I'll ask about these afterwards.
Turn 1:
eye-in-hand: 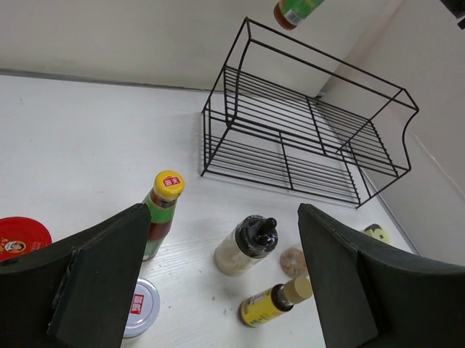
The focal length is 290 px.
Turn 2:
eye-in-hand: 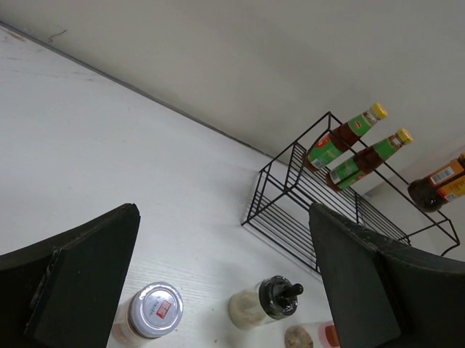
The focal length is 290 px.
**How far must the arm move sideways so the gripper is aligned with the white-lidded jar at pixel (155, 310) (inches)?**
left: 3.5 in

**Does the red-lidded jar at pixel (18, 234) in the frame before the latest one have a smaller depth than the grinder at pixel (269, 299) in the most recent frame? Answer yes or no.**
yes

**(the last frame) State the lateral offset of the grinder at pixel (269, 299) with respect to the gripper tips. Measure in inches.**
right: 2.3 in

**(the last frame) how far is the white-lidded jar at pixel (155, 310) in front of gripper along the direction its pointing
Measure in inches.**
about 0.3 in

